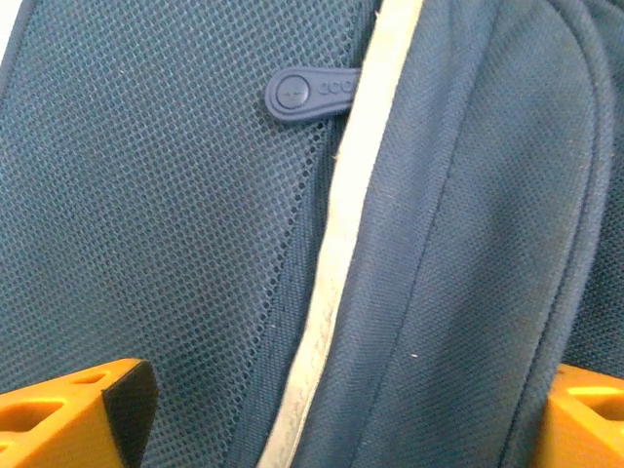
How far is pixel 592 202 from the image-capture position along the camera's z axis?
76mm

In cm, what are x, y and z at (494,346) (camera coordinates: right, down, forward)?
(4.0, 2.4, 8.1)

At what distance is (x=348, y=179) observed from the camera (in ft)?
0.271

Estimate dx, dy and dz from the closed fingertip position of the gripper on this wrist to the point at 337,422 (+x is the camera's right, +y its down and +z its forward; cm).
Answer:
(0.5, 0.8, -0.8)

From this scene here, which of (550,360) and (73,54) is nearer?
(550,360)

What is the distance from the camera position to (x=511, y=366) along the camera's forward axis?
78 mm

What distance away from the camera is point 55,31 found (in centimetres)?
11.0

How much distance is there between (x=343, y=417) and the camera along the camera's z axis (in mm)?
86

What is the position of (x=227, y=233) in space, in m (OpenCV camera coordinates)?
(-0.020, 0.000, 0.094)

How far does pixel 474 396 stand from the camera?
0.083 meters

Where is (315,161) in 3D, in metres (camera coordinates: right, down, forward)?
(0.002, -0.017, 0.089)

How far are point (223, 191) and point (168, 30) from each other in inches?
1.83

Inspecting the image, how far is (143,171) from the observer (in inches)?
3.98

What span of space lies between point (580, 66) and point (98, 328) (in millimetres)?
136

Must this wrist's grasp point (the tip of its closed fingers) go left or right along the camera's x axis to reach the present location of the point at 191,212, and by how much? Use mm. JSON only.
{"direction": "left", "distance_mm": 31}

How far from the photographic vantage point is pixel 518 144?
0.295 ft

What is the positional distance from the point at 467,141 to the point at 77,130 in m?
0.105

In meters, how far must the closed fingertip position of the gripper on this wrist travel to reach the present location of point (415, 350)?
0.025

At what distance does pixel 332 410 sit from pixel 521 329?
1.71 inches

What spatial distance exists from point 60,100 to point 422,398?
0.415 ft

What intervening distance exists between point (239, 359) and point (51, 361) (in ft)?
0.186

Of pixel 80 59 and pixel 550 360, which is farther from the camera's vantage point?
pixel 80 59

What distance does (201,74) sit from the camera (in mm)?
97
